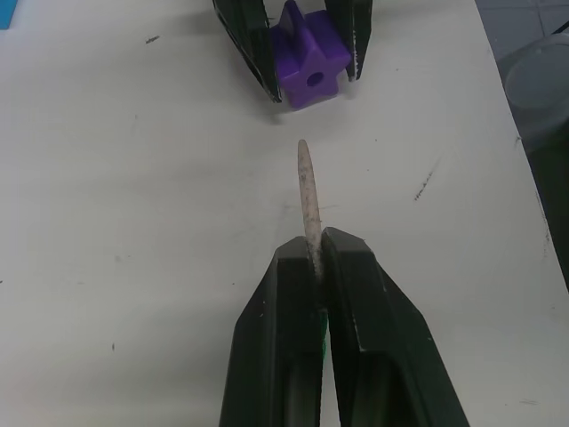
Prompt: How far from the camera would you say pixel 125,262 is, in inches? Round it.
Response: Pixel 125,262 sits 5 inches from the camera.

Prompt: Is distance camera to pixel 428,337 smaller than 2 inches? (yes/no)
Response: No

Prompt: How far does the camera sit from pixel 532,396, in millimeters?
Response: The estimated depth of pixel 532,396 from the camera is 113 millimeters.

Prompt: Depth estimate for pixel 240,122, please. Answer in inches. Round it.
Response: The range from the camera to pixel 240,122 is 6 inches.

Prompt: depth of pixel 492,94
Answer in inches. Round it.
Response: Pixel 492,94 lies at roughly 6 inches from the camera.

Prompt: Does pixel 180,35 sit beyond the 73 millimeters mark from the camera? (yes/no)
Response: Yes

